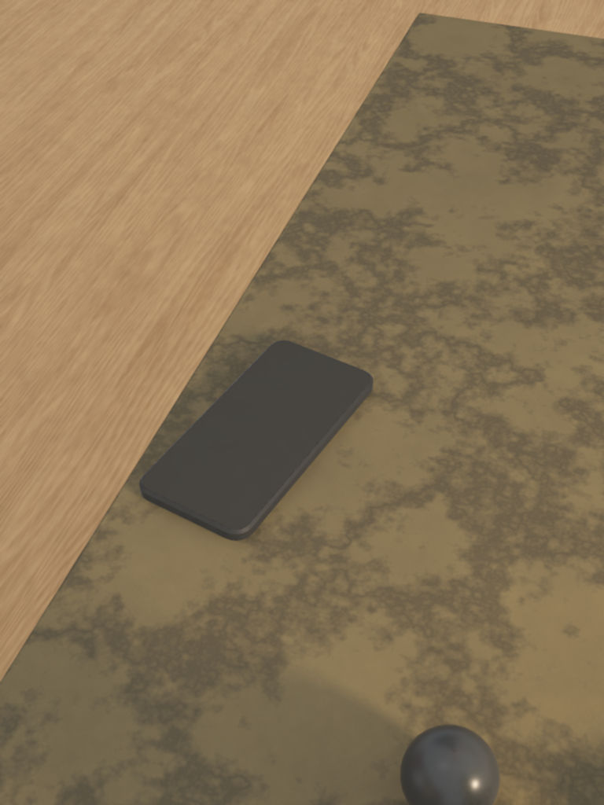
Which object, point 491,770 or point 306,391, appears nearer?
point 491,770

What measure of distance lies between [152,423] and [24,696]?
1422 mm

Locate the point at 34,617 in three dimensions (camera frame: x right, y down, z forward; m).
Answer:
(-0.382, 0.307, 1.636)

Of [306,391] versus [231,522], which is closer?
[231,522]

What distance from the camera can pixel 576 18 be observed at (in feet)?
9.96

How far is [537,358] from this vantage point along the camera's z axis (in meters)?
0.68

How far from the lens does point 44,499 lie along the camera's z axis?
1.80 meters

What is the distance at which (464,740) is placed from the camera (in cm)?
45.0

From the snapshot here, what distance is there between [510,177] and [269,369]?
274 millimetres

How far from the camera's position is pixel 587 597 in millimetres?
549

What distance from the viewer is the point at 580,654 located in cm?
52.5

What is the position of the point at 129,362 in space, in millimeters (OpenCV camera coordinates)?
(-307, -71, 2037)

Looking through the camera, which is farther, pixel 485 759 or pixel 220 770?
pixel 220 770

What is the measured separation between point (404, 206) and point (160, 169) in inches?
70.59

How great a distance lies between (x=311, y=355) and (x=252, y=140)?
2011mm

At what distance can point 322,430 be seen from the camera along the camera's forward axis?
2.037 ft

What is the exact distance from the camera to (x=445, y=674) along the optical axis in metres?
0.52
